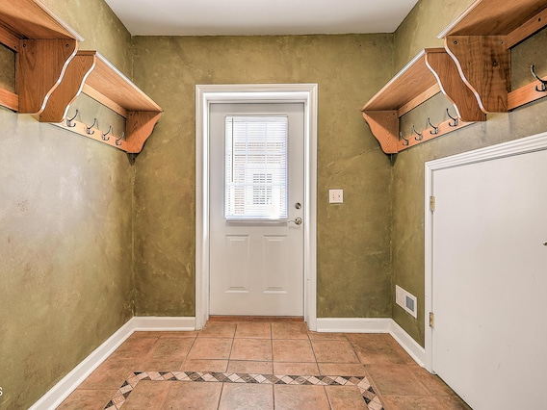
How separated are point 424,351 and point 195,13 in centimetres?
280

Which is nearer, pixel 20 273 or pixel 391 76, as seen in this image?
pixel 20 273

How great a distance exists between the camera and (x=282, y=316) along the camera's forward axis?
304 cm

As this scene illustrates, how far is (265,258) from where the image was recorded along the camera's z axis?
3029 mm

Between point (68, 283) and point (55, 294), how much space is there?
12 cm

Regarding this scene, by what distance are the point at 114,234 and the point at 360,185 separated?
1948 mm

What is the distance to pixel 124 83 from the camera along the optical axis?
6.49ft

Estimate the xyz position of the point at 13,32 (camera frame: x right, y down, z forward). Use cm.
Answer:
(-113, -75, 140)

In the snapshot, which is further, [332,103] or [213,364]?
[332,103]

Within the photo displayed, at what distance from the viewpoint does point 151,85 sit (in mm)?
2721

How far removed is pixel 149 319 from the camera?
273 cm

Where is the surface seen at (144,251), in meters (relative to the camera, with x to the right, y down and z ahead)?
(-1.07, 0.39, 2.74)

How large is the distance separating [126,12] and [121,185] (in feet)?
4.10

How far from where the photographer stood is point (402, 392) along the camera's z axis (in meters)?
1.90

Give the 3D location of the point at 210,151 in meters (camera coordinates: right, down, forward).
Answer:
(-0.57, -0.48, 2.99)

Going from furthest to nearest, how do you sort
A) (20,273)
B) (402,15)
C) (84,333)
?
(402,15) > (84,333) > (20,273)

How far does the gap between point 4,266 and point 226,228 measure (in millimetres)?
1794

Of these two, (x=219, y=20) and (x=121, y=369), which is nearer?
(x=121, y=369)

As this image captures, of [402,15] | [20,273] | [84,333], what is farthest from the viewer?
[402,15]

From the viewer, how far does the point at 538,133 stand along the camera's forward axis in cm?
131

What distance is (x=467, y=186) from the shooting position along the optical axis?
1.73m

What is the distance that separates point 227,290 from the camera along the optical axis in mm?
3023

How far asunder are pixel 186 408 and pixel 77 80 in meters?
1.74
